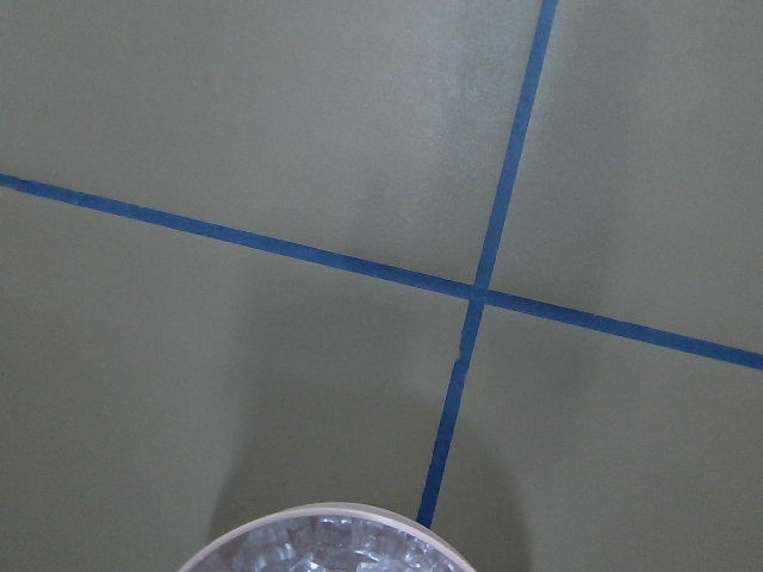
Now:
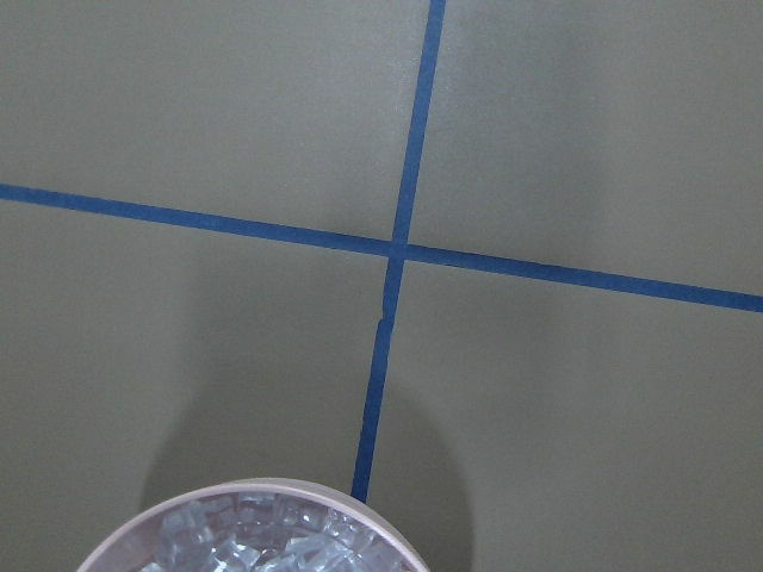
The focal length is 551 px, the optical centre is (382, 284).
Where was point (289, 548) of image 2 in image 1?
[358, 571]
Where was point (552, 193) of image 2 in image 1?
[631, 253]
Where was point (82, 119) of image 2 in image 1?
[192, 145]
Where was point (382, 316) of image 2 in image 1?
[458, 356]
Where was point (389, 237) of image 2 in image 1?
[471, 281]
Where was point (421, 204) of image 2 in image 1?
[504, 252]
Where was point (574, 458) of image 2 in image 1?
[633, 511]
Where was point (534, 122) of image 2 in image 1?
[618, 184]
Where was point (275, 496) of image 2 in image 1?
[352, 520]
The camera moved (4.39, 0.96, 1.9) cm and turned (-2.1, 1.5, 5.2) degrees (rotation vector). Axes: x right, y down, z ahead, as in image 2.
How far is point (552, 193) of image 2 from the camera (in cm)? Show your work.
Same point in image 1: (631, 253)
Lens distortion: small
Without the rotation = (631, 253) rotated by (2.1, -1.5, -5.2) degrees = (610, 212)
Shift in x = 610 − 552 = 58 px
Pixels from centre = 610 − 382 = 228 px
Depth = (focal length × move right − pixels from centre × move ahead) ÷ shift = (551 × 4.39 − 228 × 1.9) ÷ 58 = (2418.89 − 433.2) ÷ 58 = 1985.69 ÷ 58 = 34.2 cm
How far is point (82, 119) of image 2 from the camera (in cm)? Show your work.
Same point in image 1: (192, 145)
Lens distortion: small
Without the rotation = (192, 145) rotated by (2.1, -1.5, -5.2) degrees = (161, 141)
Shift in x = 161 − 82 = 79 px
Pixels from centre = 161 − 382 = -221 px
Depth = (focal length × move right − pixels from centre × move ahead) ÷ shift = (551 × 4.39 − (-221) × 1.9) ÷ 79 = (2418.89 − (-419.9)) ÷ 79 = 2838.79 ÷ 79 = 35.9 cm
